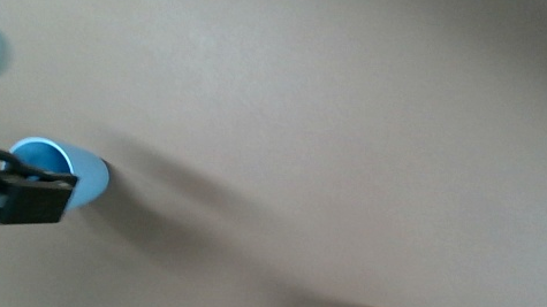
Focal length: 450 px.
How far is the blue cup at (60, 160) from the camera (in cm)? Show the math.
True size ≈ 9.1 cm
Edges: (38, 137), (96, 198)
Apparent size = sqrt((96 - 38)^2 + (198 - 137)^2) = 84 px
Depth = focal length * true size / apparent size = 450 * 9.1 / 84 = 48.8 cm
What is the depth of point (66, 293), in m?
0.56
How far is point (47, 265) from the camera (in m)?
0.56
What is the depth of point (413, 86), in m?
0.49
